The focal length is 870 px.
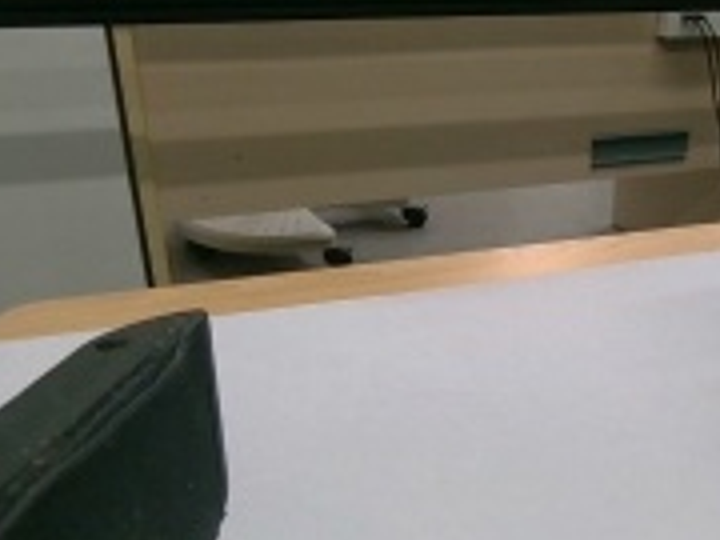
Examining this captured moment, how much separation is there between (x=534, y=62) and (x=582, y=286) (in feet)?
3.67

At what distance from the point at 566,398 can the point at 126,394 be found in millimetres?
302

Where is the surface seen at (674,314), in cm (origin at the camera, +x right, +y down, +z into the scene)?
(16.1, 2.3, 42.7)

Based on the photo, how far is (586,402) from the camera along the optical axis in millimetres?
355

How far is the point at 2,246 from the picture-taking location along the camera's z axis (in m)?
1.43

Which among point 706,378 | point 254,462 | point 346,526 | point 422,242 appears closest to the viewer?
point 346,526

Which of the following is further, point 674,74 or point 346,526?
point 674,74

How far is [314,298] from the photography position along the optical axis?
51.4 centimetres

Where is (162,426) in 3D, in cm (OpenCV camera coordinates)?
(-1.8, 1.4, 8.4)

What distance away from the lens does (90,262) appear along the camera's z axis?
4.817 feet

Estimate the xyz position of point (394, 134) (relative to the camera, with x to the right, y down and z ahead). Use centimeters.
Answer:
(6.4, -23.5, 152.1)

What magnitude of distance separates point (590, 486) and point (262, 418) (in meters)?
0.14

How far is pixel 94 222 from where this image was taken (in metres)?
1.44

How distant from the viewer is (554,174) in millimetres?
1603

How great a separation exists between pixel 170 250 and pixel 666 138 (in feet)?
3.09

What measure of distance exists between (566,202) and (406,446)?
86.26 inches

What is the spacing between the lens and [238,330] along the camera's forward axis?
1.434ft

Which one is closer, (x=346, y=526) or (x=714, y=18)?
(x=346, y=526)

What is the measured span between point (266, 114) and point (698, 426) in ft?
3.98

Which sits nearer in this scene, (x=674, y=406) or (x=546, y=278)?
(x=674, y=406)

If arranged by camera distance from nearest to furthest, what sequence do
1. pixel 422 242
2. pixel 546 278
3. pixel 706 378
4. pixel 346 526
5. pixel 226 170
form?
pixel 346 526 < pixel 706 378 < pixel 546 278 < pixel 226 170 < pixel 422 242

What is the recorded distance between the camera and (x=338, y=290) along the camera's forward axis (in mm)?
521

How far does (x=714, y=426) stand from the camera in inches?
13.03
